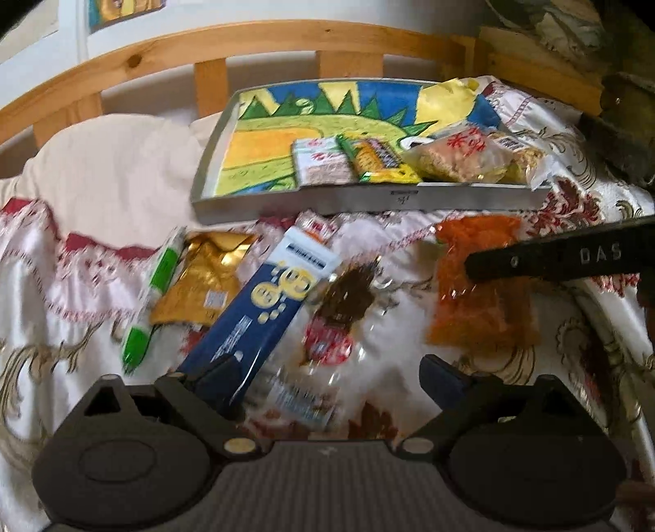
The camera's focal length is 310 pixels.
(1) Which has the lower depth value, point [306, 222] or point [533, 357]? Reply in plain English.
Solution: Point [533, 357] is in front.
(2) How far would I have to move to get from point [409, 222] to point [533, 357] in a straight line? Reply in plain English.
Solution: Approximately 15.5 cm.
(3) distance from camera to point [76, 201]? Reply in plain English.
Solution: Point [76, 201] sits about 23.0 cm away.
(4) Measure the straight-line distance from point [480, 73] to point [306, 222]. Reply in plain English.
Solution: About 55.0 cm.
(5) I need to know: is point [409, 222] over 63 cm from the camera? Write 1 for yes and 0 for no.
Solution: 0
